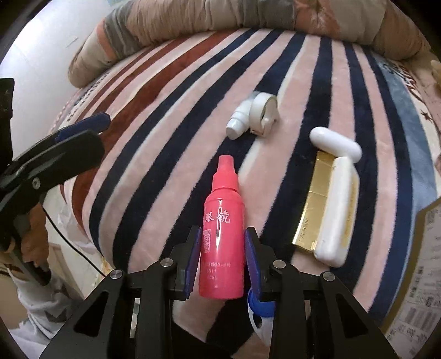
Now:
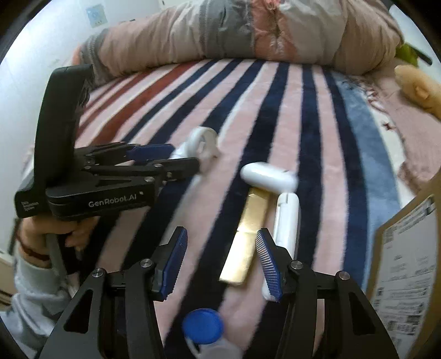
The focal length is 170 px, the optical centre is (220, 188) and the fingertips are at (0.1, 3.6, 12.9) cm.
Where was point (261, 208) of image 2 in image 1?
[328, 172]
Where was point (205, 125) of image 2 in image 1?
[260, 89]
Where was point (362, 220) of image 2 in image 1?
[407, 199]
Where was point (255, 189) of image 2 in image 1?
[322, 153]
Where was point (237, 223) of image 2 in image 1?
[308, 183]
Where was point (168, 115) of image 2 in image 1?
[216, 77]
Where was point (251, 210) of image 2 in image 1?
[319, 173]
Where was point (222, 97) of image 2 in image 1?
[271, 63]
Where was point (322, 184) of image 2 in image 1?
[377, 157]
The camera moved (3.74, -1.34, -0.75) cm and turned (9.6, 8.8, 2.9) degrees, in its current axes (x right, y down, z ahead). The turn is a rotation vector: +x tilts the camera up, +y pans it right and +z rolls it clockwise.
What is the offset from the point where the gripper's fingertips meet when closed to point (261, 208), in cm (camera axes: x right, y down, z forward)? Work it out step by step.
In image 1: (328, 172)
Lens distortion: too large to triangulate
Depth by eye ≈ 14.3 cm
Right of the camera = (x − centre x) × depth ÷ focal length = (261 − 220) × 14.3 ÷ 170 = 3.4 cm
Down from the camera = (y − centre y) × depth ÷ focal length = (208 − 188) × 14.3 ÷ 170 = 1.7 cm
Offset = (right, down, depth) − fingertips = (3.4, 1.7, 14.3) − (0.1, 3.6, 12.9) = (3.3, -1.9, 1.4) cm
Would closing now pinch that exact spot? no
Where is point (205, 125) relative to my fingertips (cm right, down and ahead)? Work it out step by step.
In image 1: (260, 89)
Lens distortion: too large to triangulate
Depth by eye ≈ 23.2 cm
Right of the camera ≈ -2.1 cm
Down from the camera ≈ -9.1 cm
Offset = (right, down, depth) − fingertips = (-2.1, -9.1, 23.2) − (0.1, 3.6, 12.9) = (-2.2, -12.7, 10.3) cm
Would closing now pinch that exact spot? no
